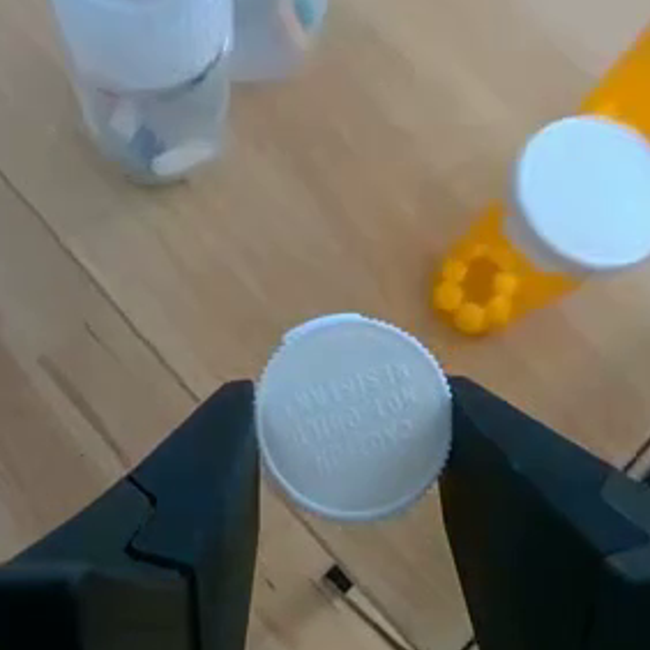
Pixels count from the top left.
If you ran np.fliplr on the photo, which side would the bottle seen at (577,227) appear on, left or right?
Left
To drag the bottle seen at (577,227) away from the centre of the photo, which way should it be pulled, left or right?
Right
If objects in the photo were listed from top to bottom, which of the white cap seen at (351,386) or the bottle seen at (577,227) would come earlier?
The bottle
